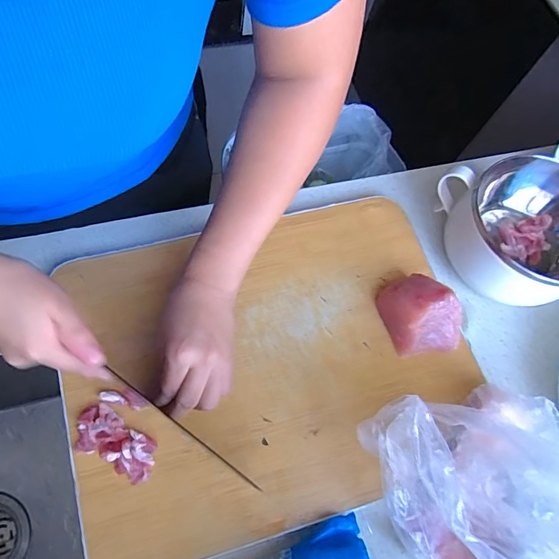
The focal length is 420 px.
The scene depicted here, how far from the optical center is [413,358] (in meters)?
0.442

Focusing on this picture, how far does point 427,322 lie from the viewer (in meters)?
0.424

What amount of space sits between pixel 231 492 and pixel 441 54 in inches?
57.97

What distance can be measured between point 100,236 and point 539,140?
35.96 inches

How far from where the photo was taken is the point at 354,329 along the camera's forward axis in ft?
1.447

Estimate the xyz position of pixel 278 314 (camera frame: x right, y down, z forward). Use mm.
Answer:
(-3, 36, 431)

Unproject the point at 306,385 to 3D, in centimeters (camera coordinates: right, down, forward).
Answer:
(2.4, 10.2, 40.5)

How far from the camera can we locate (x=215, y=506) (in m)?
0.350

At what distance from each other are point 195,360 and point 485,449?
22.8 cm

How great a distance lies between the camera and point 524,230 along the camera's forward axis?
498 mm

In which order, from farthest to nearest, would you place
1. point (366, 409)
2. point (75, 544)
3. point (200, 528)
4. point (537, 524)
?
point (75, 544) > point (366, 409) > point (200, 528) > point (537, 524)

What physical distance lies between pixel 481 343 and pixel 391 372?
11.6 centimetres

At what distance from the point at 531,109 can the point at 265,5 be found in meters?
0.895

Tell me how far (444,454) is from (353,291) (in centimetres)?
18.5

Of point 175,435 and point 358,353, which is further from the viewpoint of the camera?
point 358,353

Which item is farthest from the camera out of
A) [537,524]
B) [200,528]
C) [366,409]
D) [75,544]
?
[75,544]

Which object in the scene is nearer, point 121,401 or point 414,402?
point 414,402

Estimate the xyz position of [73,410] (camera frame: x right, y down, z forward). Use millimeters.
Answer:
(-186, 119, 359)

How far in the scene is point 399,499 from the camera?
32.6 cm

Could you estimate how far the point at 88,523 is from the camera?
325 mm

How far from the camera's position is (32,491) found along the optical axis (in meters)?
0.512

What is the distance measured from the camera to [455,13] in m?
1.384

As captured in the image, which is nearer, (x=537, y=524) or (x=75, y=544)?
(x=537, y=524)
